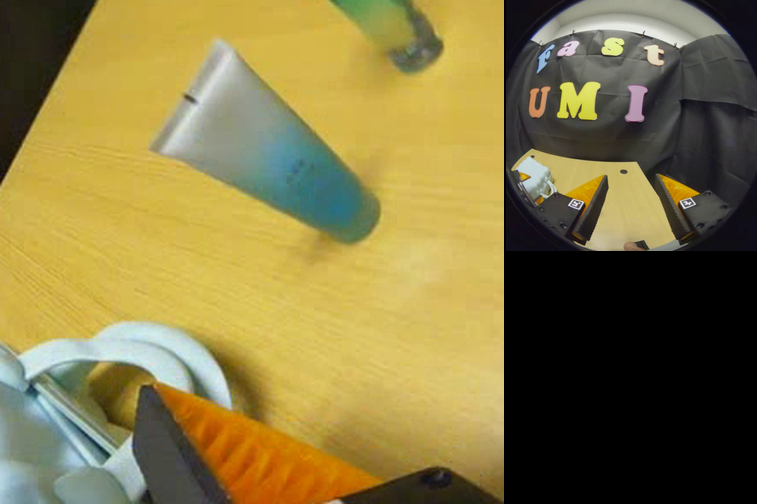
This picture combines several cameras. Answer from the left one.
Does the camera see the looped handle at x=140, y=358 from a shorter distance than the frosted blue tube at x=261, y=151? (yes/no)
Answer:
No
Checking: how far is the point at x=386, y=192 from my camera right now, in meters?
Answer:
0.285
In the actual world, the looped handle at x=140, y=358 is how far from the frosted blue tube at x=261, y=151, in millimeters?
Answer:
115
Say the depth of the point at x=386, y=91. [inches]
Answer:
12.0
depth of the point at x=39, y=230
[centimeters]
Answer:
50.0
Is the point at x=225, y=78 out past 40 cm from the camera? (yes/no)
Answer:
No
